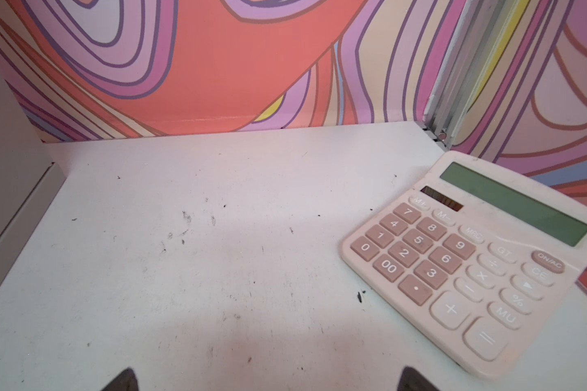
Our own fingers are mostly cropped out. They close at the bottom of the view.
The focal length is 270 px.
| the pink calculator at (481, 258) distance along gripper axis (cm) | 10.1 |
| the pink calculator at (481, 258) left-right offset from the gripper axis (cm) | 15.7 to the right |
